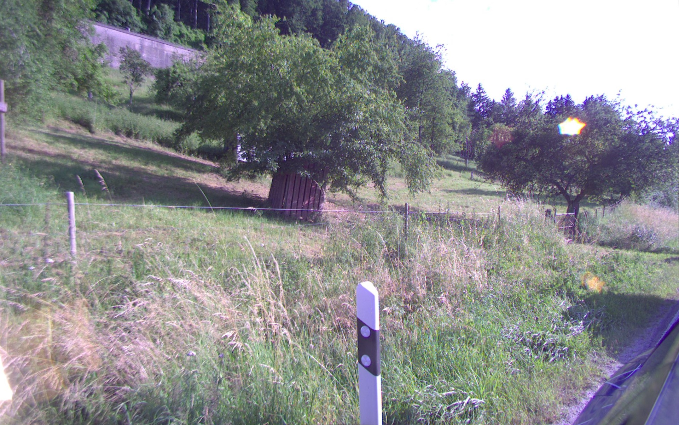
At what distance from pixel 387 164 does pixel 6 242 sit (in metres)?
9.89

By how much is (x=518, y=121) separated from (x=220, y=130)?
16.4 m

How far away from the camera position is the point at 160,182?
11.3 m

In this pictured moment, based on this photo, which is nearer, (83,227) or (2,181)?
(83,227)

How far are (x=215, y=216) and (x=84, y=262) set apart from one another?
3.94 metres

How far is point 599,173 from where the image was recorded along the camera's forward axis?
679 inches

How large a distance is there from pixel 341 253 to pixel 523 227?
7.10 meters

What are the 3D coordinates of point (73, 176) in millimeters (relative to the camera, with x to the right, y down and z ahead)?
(-6418, -760, 8622)

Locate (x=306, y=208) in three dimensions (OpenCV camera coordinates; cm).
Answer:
(-88, 0, 1087)

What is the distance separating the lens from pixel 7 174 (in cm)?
664

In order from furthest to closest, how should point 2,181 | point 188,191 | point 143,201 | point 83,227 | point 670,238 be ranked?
1. point 670,238
2. point 188,191
3. point 143,201
4. point 2,181
5. point 83,227

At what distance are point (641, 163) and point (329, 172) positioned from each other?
14.7 metres

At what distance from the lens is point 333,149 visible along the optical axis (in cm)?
1032

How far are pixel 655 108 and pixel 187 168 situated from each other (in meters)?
21.5

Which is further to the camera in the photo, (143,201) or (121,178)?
(121,178)

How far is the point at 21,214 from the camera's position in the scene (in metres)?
5.80

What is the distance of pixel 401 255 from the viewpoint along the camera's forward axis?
644cm

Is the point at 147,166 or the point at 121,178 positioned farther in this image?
the point at 147,166

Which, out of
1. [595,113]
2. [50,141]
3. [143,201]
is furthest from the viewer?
[595,113]

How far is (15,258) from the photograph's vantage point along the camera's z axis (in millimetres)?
4342

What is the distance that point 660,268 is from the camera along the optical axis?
828 cm

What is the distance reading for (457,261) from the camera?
6.49 meters

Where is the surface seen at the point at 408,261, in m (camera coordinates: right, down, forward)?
(1.33, 0.92, 6.36)
